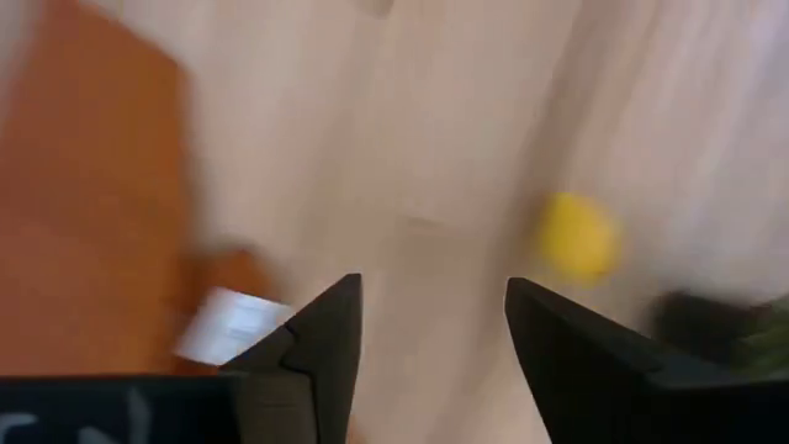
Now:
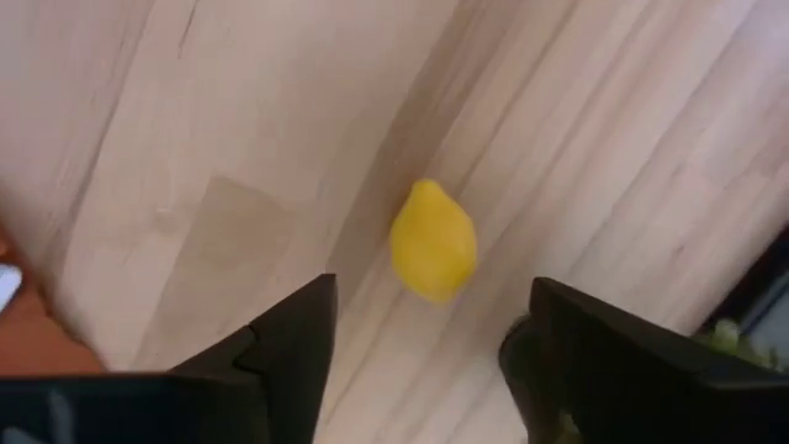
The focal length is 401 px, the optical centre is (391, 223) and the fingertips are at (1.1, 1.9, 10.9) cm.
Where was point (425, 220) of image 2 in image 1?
[572, 217]
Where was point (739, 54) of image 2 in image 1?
out of view
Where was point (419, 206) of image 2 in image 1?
[564, 208]
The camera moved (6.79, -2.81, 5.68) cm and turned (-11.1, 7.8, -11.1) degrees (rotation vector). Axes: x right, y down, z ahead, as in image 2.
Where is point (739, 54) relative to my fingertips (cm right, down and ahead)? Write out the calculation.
In image 1: out of view, so can't triangulate
Depth: about 22.7 cm
Right of the camera: about 20.0 cm
Down from the camera: about -9.7 cm
Offset = (right, down, depth) - fingertips = (20.0, -9.7, 22.7) - (1.1, 1.9, 10.9) = (18.9, -11.6, 11.8) cm
Between the fingers? no
